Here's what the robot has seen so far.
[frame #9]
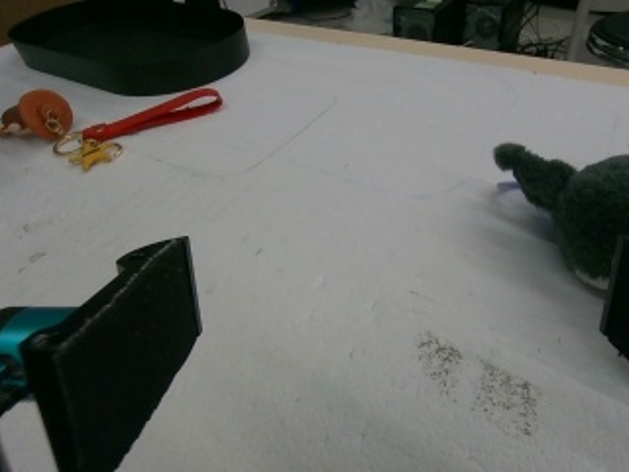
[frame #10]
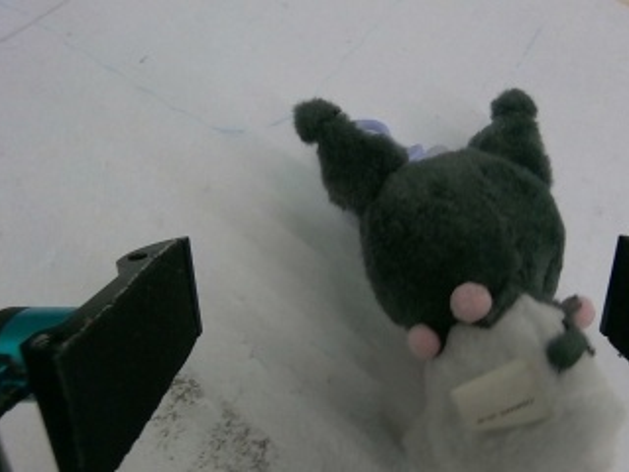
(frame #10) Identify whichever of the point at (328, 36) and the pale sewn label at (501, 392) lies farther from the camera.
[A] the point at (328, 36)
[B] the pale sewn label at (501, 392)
A
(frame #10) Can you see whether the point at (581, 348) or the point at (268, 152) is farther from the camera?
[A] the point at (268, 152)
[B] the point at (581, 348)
A
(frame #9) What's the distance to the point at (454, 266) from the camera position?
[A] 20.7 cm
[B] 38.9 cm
A
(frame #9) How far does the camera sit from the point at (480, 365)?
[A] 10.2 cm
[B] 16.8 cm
B
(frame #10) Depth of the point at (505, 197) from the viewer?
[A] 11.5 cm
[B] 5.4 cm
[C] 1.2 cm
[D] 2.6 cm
A
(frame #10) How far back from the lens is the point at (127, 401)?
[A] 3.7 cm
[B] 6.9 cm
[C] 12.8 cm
B
